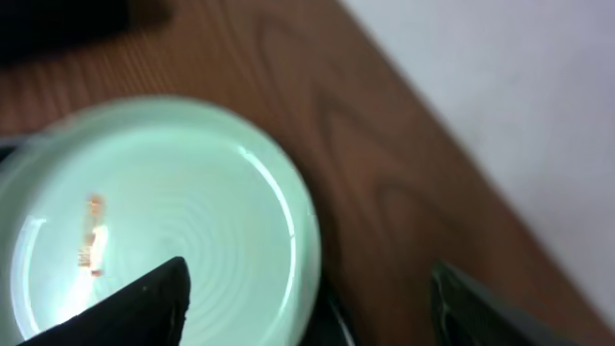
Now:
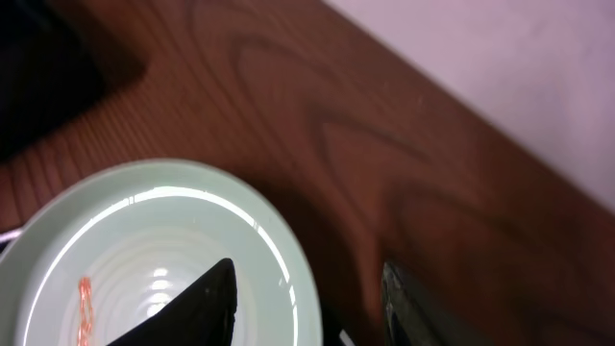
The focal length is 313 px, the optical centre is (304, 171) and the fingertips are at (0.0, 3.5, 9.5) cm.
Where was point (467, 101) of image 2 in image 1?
[447, 122]
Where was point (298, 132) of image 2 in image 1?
[307, 112]
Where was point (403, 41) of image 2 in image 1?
[409, 61]
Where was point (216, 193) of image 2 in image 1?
[239, 144]
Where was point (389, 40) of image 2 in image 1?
[397, 57]
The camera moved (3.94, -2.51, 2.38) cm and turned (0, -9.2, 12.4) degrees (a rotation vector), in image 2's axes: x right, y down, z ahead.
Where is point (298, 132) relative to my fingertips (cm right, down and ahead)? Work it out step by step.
Match in image 1: (307, 112)
Lens distortion: small
Without the rotation = (307, 112) rotated by (0, 9.2, -12.4) degrees = (344, 107)
Parallax in x = 344 − 298 = 46 px
Pixels from centre = 344 − 304 = 40 px
Depth = (focal length × move right − pixels from centre × move ahead) / parallax = (313 × 3.94 − 40 × 2.38) / 46 = (1233.22 − 95.2) / 46 = 1138.02 / 46 = 24.7 cm
Right of the camera = (x − centre x) × depth / focal length = (298 − 304) × 24.7 / 313 = -0.5 cm
Down from the camera = (y − centre y) × depth / focal length = (132 − 171) × 24.7 / 313 = -3.1 cm
Offset = (right, down, depth) − fingertips = (-0.5, -3.1, 24.7) − (0.0, 3.5, 9.5) = (-0.5, -6.6, 15.2) cm
Is that point where the fingertips would close? no
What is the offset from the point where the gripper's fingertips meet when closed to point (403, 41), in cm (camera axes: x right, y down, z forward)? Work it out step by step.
Match in image 1: (409, 61)
Lens distortion: small
Without the rotation = (409, 61) rotated by (0, 9.2, -12.4) degrees = (439, 27)
Parallax in x = 439 − 403 = 36 px
Pixels from centre = 439 − 304 = 135 px
Depth = (focal length × move right − pixels from centre × move ahead) / parallax = (313 × 3.94 − 135 × 2.38) / 36 = (1233.22 − 321.3) / 36 = 911.92 / 36 = 25.3 cm
Right of the camera = (x − centre x) × depth / focal length = (403 − 304) × 25.3 / 313 = 8.0 cm
Down from the camera = (y − centre y) × depth / focal length = (41 − 171) × 25.3 / 313 = -10.5 cm
Offset = (right, down, depth) − fingertips = (8.0, -10.5, 25.3) − (0.0, 3.5, 9.5) = (8.0, -14.0, 15.8) cm
Is that point where the fingertips would close? no
